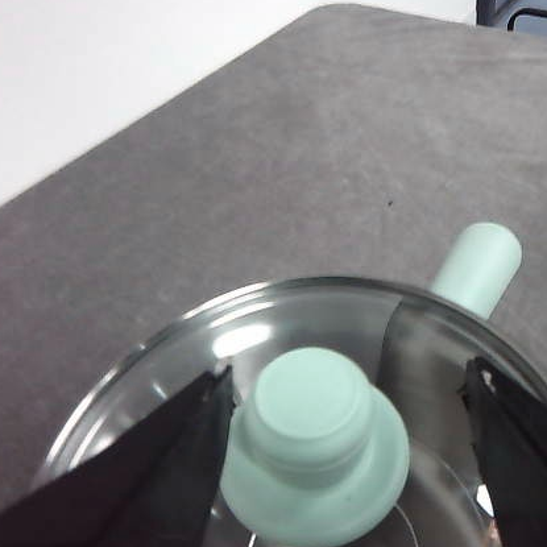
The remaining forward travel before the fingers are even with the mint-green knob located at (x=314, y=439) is 0.6 centimetres.
